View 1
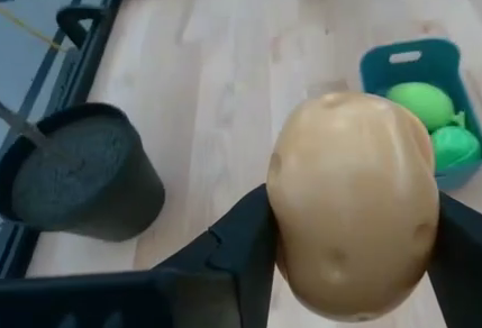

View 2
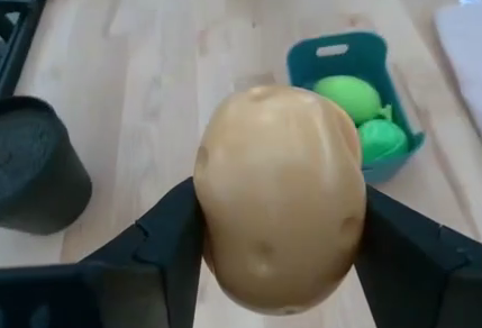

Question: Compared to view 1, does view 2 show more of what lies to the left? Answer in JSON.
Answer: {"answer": "no"}

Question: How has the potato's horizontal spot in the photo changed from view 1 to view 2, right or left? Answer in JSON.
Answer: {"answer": "left"}

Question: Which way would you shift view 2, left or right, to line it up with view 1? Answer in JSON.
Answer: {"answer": "right"}

